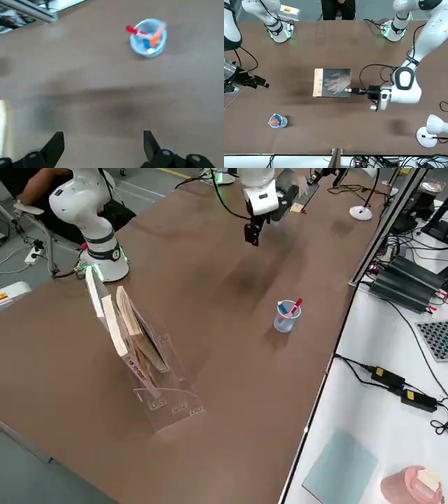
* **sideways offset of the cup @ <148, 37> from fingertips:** 10.8 centimeters to the right
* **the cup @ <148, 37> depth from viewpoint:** 37.7 centimeters
